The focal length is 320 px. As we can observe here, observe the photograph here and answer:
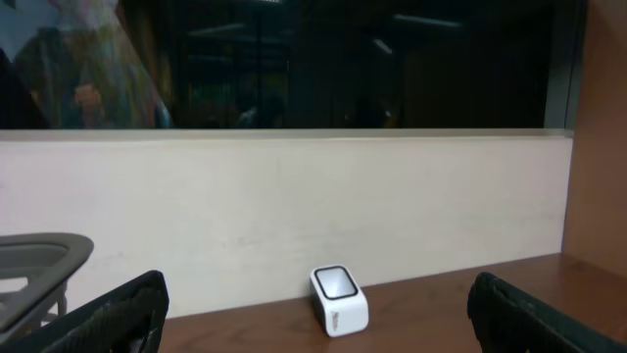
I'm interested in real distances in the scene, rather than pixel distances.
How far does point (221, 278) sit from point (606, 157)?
1040 millimetres

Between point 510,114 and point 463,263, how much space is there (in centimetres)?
44.3

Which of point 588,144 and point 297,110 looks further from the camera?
point 588,144

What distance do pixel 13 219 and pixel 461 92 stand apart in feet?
3.248

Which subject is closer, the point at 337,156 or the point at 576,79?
the point at 337,156

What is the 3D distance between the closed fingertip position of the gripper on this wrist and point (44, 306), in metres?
0.232

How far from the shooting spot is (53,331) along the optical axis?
0.061 meters

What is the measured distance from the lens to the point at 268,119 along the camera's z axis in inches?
26.96

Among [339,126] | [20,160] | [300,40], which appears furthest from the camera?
[339,126]

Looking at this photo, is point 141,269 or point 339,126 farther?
point 339,126

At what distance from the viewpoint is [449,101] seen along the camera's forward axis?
0.825 m

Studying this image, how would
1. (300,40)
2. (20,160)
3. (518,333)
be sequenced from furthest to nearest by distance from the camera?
(300,40), (20,160), (518,333)

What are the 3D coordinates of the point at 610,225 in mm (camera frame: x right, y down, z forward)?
(800, 131, 856)

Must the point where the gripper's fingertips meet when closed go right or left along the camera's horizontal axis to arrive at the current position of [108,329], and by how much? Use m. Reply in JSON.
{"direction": "left", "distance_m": 0.046}

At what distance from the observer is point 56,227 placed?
0.555 meters

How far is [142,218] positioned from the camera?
597mm

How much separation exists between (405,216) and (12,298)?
0.709 meters

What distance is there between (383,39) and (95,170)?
65.6cm

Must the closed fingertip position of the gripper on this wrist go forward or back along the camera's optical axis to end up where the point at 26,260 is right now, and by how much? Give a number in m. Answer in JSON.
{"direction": "forward", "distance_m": 0.208}

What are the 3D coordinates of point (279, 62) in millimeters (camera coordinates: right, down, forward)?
(-77, -242, 673)

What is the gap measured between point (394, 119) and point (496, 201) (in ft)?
1.235

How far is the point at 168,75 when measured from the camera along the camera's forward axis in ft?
2.008

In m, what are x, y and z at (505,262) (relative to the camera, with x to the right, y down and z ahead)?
(0.544, 0.246, 0.910)

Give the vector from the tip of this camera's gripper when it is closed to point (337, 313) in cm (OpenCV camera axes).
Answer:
(4.0, 21.5, 48.5)

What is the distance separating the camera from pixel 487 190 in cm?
85.1

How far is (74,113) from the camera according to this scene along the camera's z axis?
22.58 inches

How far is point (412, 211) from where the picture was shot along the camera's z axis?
2.573ft
